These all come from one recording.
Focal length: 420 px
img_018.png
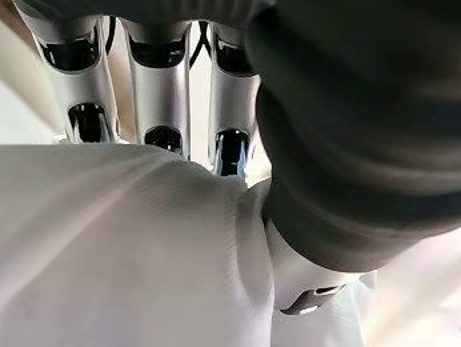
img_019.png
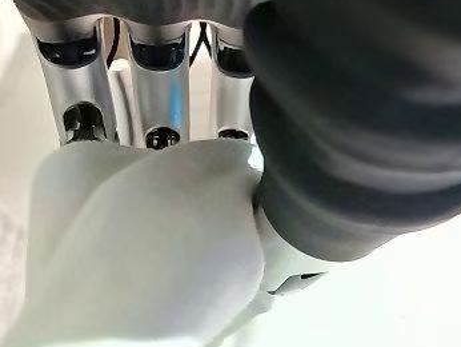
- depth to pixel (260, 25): 6.6 cm
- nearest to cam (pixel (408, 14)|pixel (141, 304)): pixel (408, 14)
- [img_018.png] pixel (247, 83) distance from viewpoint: 10.7 cm
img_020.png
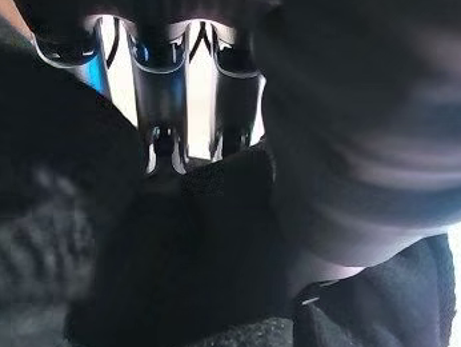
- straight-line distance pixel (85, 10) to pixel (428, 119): 6.6 cm
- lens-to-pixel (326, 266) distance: 8.0 cm
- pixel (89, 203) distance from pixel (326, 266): 4.6 cm
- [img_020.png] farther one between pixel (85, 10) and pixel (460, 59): pixel (85, 10)
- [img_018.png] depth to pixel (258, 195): 10.1 cm
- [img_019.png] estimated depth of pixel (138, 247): 8.9 cm
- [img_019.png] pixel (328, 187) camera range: 7.3 cm
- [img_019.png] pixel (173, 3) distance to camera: 7.9 cm
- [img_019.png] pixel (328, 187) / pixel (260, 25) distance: 2.8 cm
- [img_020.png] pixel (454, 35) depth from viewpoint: 5.0 cm
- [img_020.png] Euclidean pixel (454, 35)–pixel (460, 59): 0.3 cm
